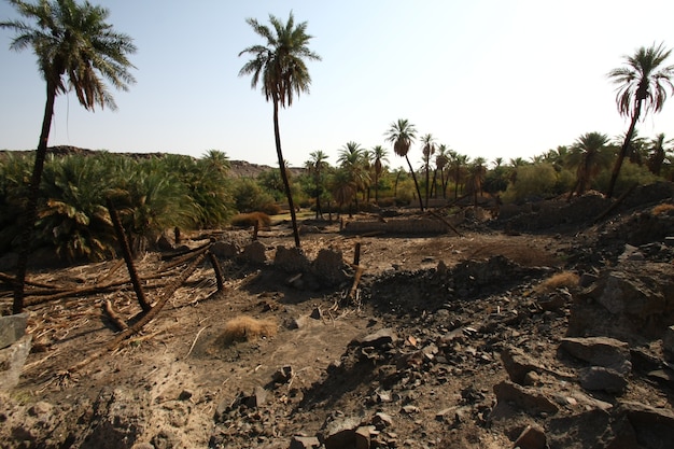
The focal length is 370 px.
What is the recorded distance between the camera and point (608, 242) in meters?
13.2

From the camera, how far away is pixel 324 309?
36.6ft

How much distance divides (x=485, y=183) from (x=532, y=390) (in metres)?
56.1

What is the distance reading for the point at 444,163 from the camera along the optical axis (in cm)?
4734

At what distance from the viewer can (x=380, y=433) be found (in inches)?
173

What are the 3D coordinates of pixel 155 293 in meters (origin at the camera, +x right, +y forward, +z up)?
(-6.32, 13.01, -2.40)

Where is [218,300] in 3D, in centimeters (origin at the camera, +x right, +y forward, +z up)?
(-393, 1234, -253)

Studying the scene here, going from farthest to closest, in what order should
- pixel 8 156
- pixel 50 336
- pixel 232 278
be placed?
pixel 8 156 > pixel 232 278 > pixel 50 336

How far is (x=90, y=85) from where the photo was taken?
10.6 m

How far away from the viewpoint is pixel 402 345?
24.5ft

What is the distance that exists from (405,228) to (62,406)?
20.3 m

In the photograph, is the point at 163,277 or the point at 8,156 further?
the point at 8,156

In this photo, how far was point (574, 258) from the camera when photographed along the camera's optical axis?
11.4 meters

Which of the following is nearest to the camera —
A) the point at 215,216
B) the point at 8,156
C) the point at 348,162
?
the point at 8,156

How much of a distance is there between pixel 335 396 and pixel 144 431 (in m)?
2.93

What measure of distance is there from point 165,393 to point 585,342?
696cm

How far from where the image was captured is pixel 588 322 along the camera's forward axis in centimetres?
552

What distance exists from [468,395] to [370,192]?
56668 millimetres

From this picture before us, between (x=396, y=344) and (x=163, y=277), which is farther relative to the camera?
(x=163, y=277)

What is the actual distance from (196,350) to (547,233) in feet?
64.0

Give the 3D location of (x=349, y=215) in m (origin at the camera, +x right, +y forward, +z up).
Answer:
(1.25, 37.81, 0.87)

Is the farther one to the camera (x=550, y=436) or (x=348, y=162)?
(x=348, y=162)

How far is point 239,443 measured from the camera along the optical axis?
5598mm
